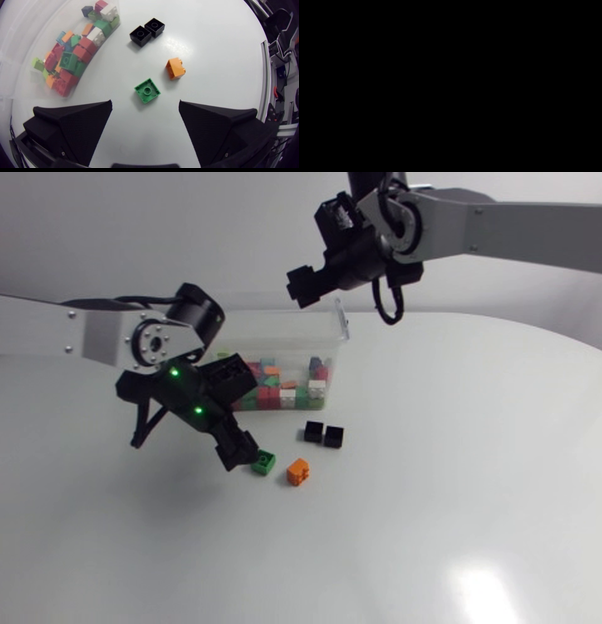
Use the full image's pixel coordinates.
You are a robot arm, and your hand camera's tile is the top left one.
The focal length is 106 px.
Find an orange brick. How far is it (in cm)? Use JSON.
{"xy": [175, 68], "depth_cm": 16.8}
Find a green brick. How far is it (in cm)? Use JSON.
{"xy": [147, 90], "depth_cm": 17.8}
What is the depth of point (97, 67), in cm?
20.6
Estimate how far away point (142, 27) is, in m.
0.20
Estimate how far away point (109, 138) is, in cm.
16.9
